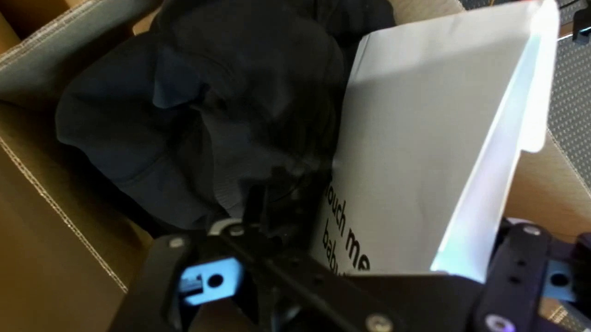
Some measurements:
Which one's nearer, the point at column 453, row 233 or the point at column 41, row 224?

The point at column 453, row 233

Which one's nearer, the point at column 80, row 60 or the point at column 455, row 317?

The point at column 455, row 317

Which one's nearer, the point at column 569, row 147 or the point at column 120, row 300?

The point at column 120, row 300

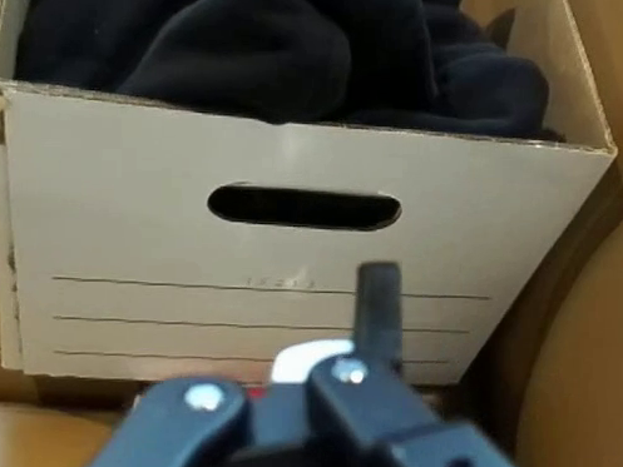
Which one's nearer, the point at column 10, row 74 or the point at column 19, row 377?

The point at column 10, row 74

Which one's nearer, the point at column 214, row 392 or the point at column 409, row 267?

The point at column 214, row 392

